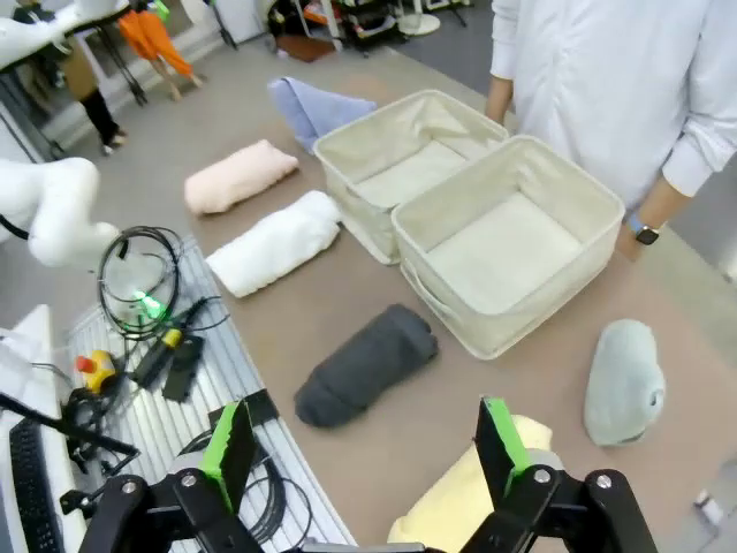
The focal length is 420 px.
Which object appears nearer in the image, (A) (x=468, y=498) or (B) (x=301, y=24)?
(A) (x=468, y=498)

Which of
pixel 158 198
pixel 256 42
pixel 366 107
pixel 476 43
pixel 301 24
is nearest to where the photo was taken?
pixel 366 107

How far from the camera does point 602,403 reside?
1.429ft

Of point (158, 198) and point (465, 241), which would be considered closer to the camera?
point (465, 241)

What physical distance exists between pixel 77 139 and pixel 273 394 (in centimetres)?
399.8

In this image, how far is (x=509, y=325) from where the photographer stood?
50.1 centimetres

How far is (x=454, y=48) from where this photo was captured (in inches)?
106.00

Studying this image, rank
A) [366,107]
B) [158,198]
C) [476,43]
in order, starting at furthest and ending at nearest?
1. [476,43]
2. [158,198]
3. [366,107]

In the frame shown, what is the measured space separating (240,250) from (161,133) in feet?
9.40

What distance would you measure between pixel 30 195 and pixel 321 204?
1.873 ft

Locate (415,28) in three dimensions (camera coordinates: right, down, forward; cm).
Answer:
(36.7, -204.7, 287.2)

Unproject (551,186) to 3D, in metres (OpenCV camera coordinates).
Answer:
(0.297, -0.163, 0.625)

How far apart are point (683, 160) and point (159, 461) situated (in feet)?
3.62

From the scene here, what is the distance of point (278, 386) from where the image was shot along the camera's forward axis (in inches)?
24.34

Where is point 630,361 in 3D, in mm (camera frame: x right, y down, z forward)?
(297, 86, 405)

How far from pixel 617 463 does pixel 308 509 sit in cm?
50.0

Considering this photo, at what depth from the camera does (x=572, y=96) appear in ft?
1.90

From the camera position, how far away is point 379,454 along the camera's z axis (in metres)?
0.54

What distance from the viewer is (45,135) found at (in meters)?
2.86

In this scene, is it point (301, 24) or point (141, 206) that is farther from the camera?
point (301, 24)

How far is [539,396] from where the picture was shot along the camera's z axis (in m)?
0.53

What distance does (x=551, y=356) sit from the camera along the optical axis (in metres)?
0.56

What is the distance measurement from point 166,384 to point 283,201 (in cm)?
46.5
